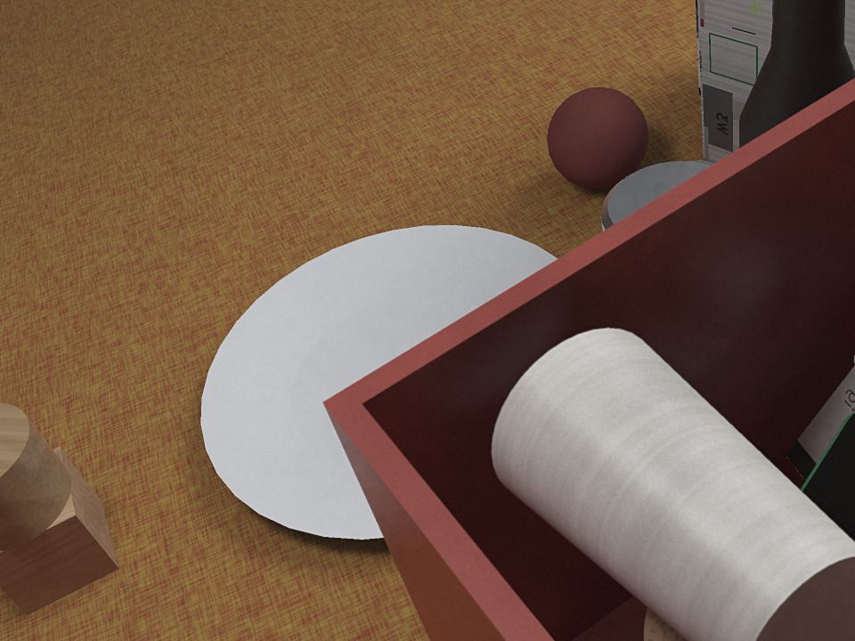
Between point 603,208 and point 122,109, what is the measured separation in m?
0.565

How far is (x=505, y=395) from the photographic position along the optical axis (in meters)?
0.353

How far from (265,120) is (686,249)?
0.572 metres

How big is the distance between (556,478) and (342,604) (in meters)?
0.257

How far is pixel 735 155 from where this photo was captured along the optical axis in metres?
0.361

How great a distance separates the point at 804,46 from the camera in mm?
453

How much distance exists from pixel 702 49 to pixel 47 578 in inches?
19.63

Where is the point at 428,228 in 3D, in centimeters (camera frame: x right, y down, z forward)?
(0.1, -6.2, 69.0)

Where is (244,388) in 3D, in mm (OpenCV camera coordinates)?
(-113, 42, 630)

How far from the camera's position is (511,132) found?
778mm

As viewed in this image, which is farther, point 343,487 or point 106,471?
point 106,471

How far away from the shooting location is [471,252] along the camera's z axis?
0.671 m

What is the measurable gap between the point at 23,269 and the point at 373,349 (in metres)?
0.323

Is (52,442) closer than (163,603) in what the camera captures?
No

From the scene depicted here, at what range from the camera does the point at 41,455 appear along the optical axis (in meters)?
0.522

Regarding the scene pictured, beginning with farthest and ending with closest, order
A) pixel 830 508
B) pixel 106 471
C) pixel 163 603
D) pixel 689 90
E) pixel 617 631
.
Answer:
pixel 689 90
pixel 106 471
pixel 163 603
pixel 617 631
pixel 830 508

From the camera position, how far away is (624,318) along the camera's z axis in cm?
36.6

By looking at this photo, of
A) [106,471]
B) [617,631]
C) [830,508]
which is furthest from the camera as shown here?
[106,471]

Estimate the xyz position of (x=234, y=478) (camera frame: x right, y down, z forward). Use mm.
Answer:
(-109, 89, 575)

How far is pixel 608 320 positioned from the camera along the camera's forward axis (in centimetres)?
36.1

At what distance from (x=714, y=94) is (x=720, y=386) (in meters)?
0.299

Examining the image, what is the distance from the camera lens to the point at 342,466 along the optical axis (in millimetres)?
581

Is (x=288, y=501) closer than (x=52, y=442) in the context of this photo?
Yes
